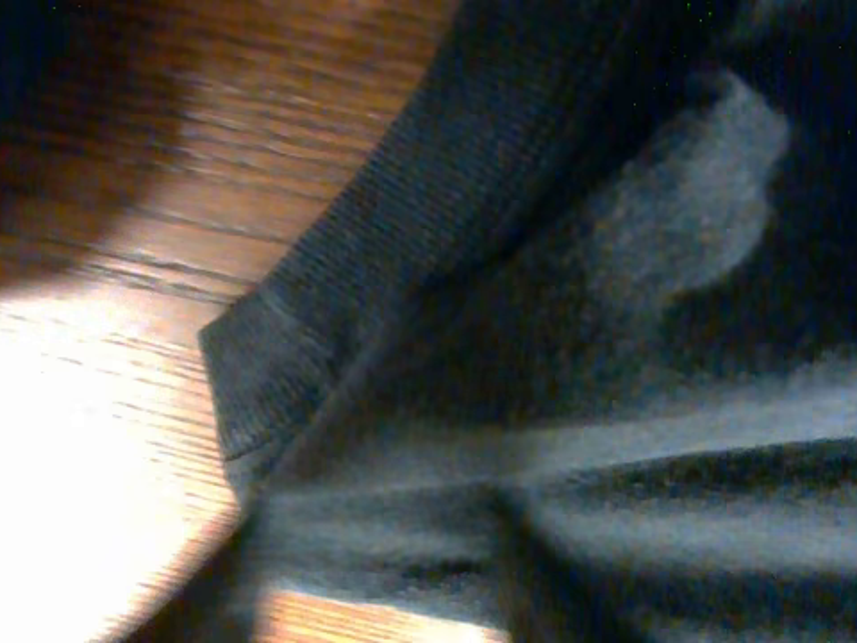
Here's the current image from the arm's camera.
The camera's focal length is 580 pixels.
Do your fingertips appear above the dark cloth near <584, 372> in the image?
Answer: No.
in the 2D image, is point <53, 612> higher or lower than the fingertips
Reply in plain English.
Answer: Point <53, 612> is lower in the 2D image.
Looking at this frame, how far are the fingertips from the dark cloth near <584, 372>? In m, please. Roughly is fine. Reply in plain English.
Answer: Approximately 0.04 m.
